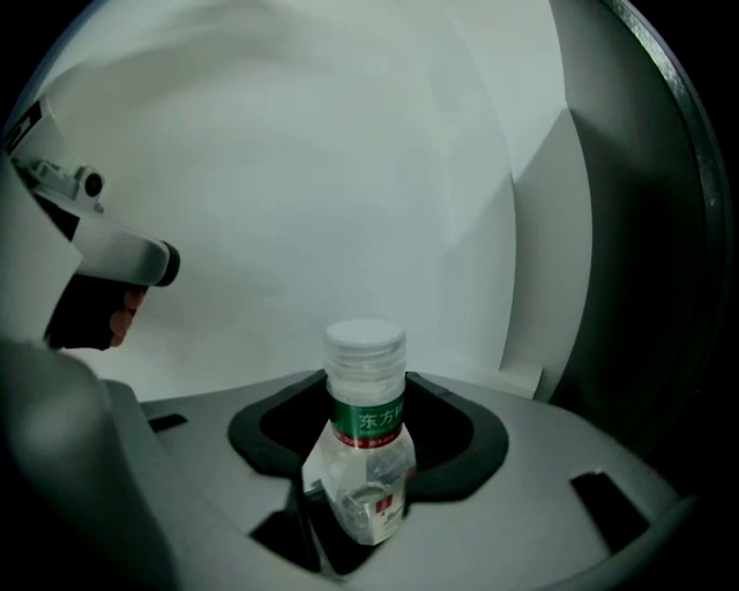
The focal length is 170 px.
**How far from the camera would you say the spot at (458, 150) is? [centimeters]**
~33.0 centimeters

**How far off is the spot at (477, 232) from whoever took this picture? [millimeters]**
~353 millimeters

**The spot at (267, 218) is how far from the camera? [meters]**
~0.181 meters

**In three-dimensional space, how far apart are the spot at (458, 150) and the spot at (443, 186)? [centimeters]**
~10.0 centimeters

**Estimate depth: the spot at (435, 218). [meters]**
~0.368 meters

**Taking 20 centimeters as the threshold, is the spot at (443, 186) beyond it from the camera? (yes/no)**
yes

